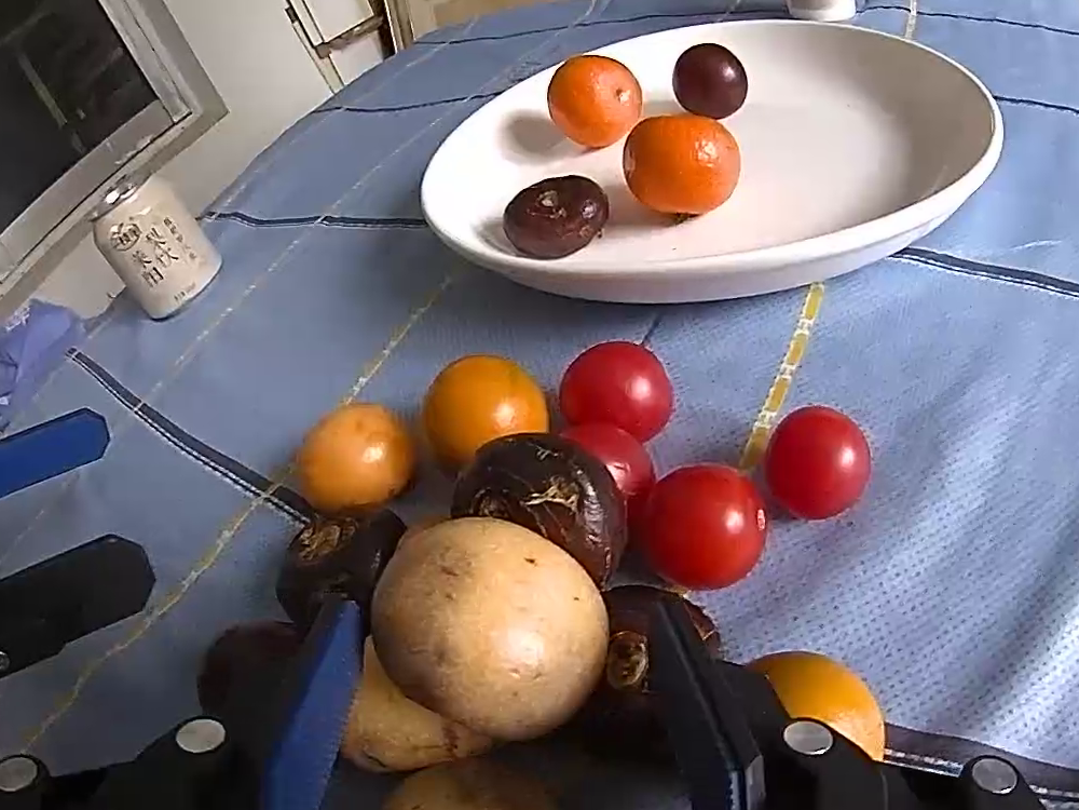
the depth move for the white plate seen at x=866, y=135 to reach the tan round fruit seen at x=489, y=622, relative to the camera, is closer
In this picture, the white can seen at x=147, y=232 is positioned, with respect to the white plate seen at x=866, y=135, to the left.
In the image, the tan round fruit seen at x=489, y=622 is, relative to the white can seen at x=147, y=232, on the right.
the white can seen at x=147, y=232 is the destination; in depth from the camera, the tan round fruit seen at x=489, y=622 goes farther
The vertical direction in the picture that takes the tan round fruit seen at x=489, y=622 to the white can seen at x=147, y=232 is up.
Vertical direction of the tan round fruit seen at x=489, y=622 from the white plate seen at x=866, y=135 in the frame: down
